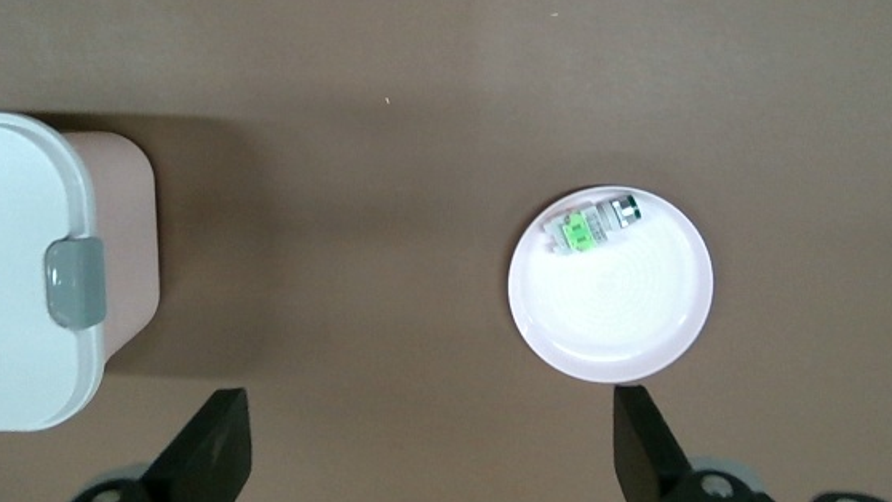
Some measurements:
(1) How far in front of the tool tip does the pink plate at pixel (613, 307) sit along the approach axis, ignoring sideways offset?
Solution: roughly 40.5 cm
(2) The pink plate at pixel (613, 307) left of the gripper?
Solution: no
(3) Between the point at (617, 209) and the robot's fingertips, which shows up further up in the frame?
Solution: the point at (617, 209)
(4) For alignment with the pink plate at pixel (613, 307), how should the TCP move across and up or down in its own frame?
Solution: right by 14.7 cm; down by 11.4 cm
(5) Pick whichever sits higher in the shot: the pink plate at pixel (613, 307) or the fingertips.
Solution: the pink plate at pixel (613, 307)
